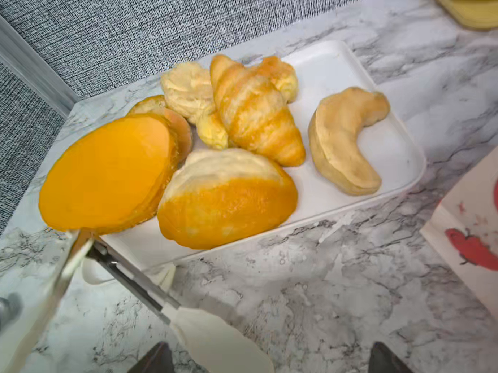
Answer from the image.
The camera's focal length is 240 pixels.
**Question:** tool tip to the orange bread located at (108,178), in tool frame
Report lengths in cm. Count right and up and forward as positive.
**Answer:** (-16.3, 0.7, 18.0)

